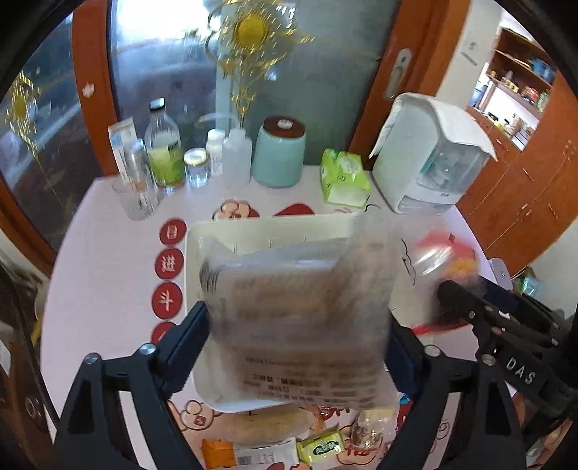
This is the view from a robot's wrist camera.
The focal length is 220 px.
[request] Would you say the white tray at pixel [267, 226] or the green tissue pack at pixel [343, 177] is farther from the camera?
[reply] The green tissue pack.
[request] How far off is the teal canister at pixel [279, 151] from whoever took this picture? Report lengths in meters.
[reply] About 0.413 m.
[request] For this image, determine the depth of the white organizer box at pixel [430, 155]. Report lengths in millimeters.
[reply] About 357 mm.
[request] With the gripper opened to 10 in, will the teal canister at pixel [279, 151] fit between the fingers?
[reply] Yes.
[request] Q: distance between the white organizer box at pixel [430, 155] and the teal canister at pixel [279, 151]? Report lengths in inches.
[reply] About 12.2 in.
